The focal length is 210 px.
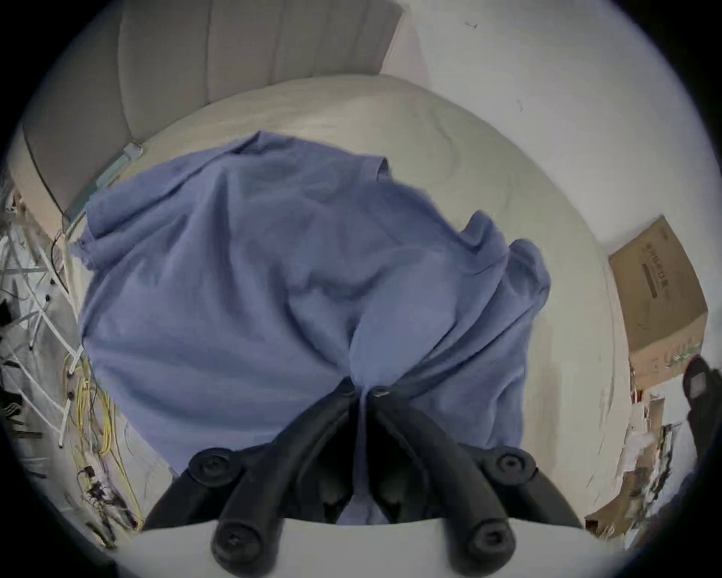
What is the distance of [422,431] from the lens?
0.06 metres

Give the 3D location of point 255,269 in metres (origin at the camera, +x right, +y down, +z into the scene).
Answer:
(-0.067, -0.013, 0.125)

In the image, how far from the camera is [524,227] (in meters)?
0.26

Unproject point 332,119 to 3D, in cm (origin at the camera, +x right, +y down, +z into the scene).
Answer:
(-4.0, -24.2, 24.1)

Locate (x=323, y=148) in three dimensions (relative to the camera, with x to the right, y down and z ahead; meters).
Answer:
(-0.041, -0.154, 0.198)

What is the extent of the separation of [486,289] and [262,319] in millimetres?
166

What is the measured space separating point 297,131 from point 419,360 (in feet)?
0.91

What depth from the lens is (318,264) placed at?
0.463 feet

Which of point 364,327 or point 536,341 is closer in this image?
point 364,327

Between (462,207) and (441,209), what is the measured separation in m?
0.04

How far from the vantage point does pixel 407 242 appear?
6.69 inches

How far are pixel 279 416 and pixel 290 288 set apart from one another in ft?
0.26

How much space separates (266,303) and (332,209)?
9.4cm

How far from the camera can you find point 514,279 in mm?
173

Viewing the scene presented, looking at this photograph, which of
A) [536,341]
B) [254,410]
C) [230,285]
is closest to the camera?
[254,410]

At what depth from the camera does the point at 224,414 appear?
92 millimetres

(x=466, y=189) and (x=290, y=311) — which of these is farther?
(x=466, y=189)

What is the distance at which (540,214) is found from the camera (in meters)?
0.32

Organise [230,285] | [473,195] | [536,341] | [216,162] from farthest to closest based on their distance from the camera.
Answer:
1. [473,195]
2. [536,341]
3. [216,162]
4. [230,285]

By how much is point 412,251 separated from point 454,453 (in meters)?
0.14

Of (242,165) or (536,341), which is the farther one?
(536,341)

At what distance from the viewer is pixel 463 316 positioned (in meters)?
0.15

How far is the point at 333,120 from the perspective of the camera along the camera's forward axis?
24.0 cm
